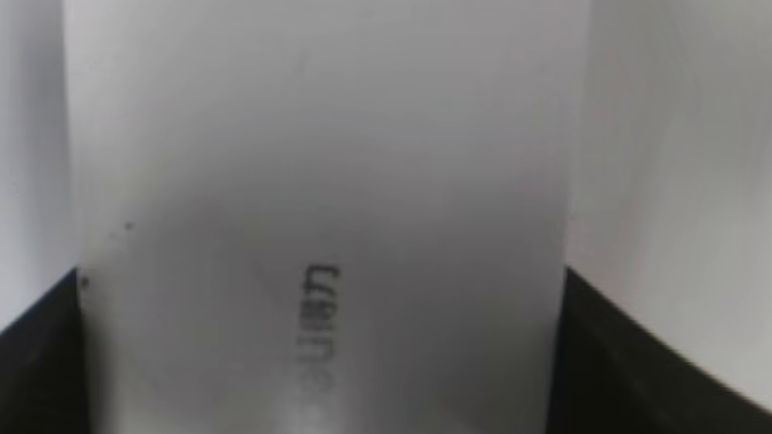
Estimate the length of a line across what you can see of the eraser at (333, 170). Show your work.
Physical size ≈ 6.0 cm
Edges: (72, 170), (568, 170)
Size in pixels = 568 − 72 = 496 px
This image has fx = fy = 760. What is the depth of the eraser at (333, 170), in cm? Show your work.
Distance = focal length × physical size / size in pixels = 760 × 6.0 / 496 = 9.2 cm
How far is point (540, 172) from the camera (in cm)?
9.3
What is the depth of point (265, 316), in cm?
9.4
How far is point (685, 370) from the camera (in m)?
0.084
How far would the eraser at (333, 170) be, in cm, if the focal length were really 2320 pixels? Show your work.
Distance = focal length × physical size / size in pixels = 2320 × 6.0 / 496 = 28.1 cm
